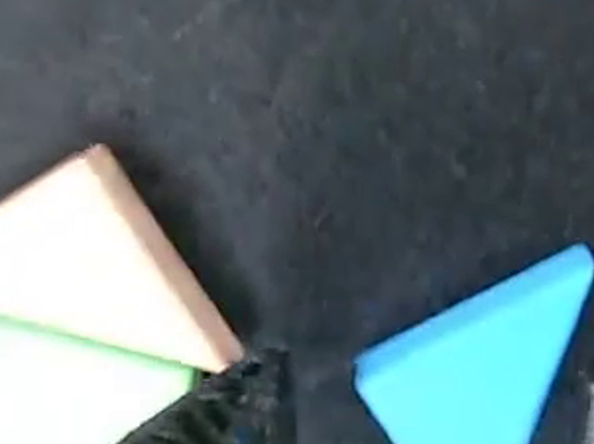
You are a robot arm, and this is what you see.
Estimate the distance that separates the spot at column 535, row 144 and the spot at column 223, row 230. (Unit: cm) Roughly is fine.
4
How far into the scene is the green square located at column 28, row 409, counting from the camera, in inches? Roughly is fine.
5
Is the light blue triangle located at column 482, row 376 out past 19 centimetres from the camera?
no
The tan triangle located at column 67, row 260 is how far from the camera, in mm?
118
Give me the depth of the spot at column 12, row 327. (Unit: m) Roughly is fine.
0.12
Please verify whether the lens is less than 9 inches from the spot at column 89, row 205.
yes
